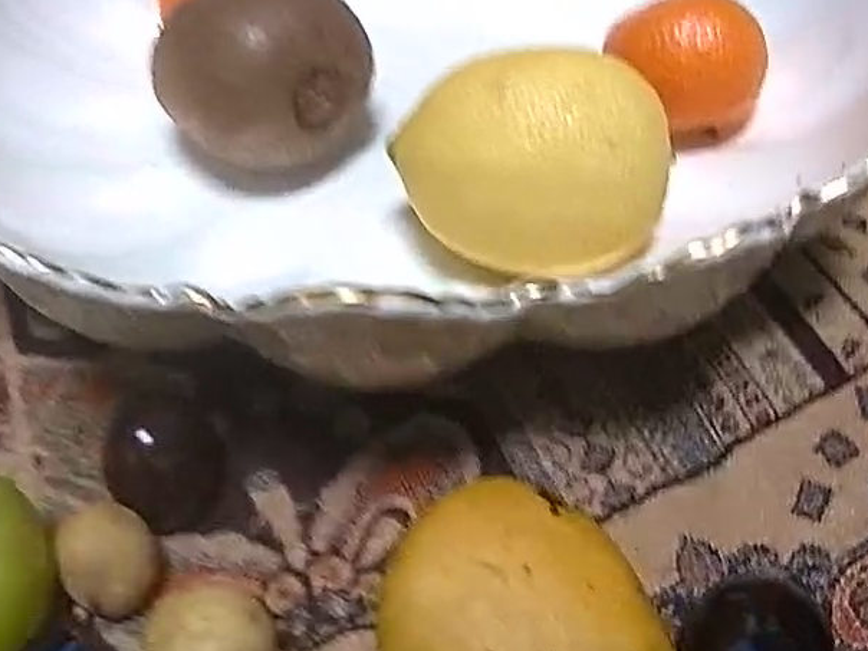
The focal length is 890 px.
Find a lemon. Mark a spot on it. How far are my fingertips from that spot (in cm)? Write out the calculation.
Where the fingertips would meet: pixel (407, 632), depth ≈ 13.1 cm
Lemon: pixel (533, 161), depth ≈ 17.5 cm
Ahead = object depth − fingertip depth = 17.5 − 13.1 = 4.4 cm
Right of the fingertips ≈ 2.6 cm
Down from the fingertips ≈ -8.4 cm
Total distance = √(ahead² + right² + down²) = √(4.4² + 2.6² + (-8.4)²) = 9.8 cm
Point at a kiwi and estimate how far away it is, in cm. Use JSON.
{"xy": [262, 63], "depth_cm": 20.4}
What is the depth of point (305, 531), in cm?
18.3
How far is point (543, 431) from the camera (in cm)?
19.6
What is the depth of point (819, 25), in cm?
22.0
